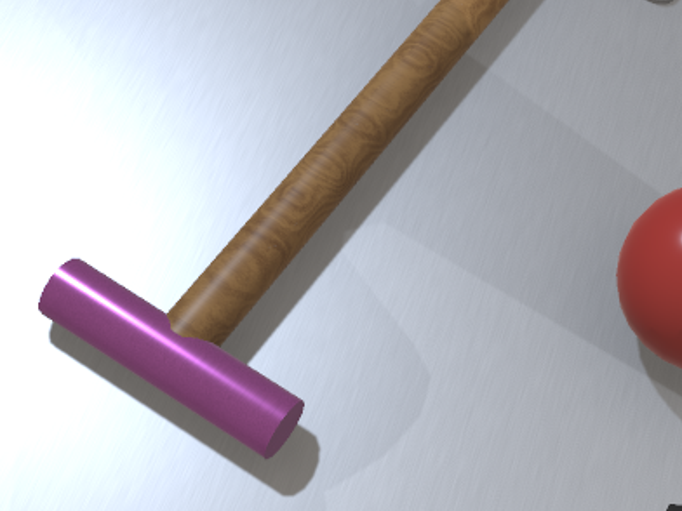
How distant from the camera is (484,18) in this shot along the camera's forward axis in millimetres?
668

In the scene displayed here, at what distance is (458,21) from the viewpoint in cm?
65.9

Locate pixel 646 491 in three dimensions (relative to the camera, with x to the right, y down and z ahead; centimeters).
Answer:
(12.3, 9.5, 57.2)

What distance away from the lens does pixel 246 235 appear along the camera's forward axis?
0.597 metres

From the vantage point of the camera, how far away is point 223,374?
22.13 inches

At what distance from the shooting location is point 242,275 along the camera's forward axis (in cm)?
58.7

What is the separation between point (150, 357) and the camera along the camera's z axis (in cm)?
56.7

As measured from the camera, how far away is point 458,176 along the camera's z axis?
2.117ft

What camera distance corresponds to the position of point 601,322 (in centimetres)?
61.1

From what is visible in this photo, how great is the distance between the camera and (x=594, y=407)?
590 millimetres
